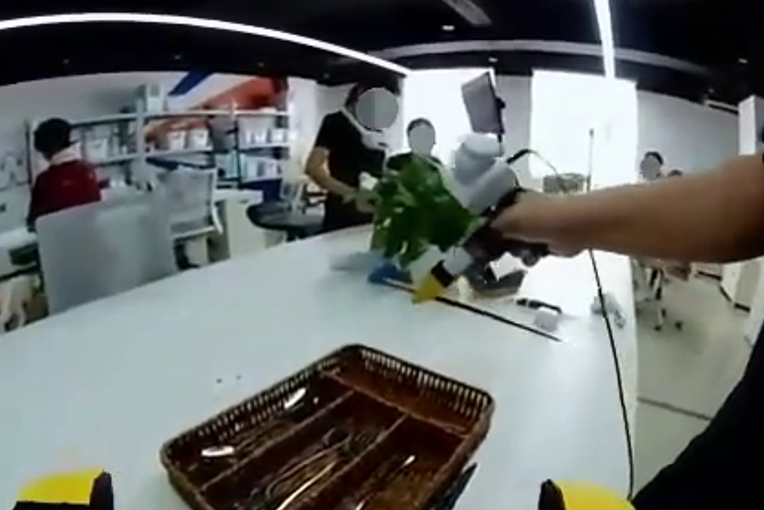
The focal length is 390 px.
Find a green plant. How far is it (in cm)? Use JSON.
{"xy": [421, 214], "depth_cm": 85.0}
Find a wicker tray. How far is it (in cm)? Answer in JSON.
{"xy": [392, 410], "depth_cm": 46.4}
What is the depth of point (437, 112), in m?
5.007
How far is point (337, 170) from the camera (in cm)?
161.3
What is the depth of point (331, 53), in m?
5.396
